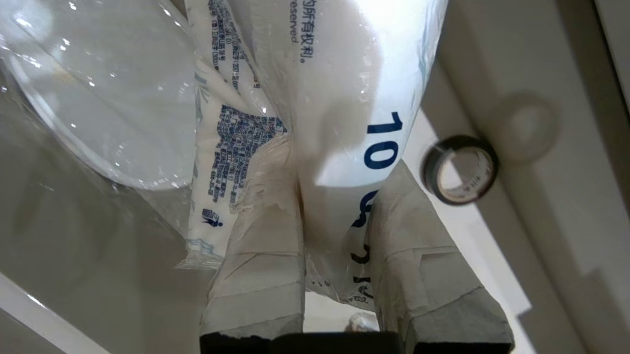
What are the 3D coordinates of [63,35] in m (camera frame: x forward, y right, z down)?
(0.229, -0.154, -0.087)

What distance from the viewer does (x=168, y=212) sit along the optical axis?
0.329 m

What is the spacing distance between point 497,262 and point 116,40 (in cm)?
39.1

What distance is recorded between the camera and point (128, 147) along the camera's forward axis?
25.8 cm

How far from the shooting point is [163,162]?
0.871ft

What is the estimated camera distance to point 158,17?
242mm

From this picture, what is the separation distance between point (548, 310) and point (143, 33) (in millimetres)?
480

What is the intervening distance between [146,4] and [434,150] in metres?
0.249

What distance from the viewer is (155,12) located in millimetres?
242

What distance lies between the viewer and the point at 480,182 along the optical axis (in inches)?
13.89

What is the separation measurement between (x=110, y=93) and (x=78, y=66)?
0.024 metres

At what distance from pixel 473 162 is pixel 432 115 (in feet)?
0.190

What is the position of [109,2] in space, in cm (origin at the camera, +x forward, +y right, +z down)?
(23.2, -12.7, -10.8)

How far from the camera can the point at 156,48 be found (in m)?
0.244

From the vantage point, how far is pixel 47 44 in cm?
23.0

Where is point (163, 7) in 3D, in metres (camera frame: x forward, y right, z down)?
(0.244, -0.097, -0.109)

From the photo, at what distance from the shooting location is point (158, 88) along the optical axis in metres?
0.249

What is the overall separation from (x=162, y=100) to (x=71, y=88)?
2.22 inches
